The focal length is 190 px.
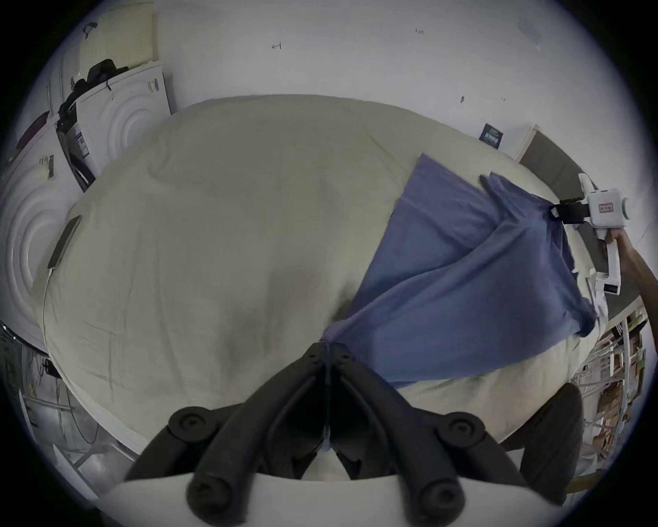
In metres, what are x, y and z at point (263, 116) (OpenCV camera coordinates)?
(-0.179, -0.404, 0.411)

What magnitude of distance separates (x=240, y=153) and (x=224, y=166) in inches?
1.84

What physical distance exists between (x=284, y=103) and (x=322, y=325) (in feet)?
2.418

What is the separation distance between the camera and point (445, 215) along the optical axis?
0.244 m

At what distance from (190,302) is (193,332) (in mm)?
28

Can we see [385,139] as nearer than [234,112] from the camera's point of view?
Yes

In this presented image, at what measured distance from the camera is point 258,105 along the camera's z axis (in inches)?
19.83

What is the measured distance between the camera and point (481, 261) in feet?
0.667

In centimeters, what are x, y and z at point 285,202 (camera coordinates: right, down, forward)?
(-5.1, -7.2, 21.7)

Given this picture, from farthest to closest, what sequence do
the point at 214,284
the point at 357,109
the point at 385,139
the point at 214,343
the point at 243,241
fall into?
the point at 357,109, the point at 385,139, the point at 243,241, the point at 214,284, the point at 214,343

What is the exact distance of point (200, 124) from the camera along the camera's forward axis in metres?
0.391

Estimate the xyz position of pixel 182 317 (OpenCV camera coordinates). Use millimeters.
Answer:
(-128, 47, 135)

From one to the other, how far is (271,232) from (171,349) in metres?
0.148

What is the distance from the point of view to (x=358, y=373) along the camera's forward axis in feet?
0.257

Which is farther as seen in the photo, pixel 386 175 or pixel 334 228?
pixel 386 175

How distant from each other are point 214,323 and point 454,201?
0.357 meters

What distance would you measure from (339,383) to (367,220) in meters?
0.176

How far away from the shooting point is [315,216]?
0.209 m

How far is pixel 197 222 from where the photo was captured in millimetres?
190

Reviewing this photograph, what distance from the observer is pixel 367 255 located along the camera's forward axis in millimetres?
192

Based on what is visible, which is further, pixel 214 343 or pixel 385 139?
pixel 385 139

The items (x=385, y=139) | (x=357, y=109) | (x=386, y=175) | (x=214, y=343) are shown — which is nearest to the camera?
(x=214, y=343)

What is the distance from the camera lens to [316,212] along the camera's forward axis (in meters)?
0.213
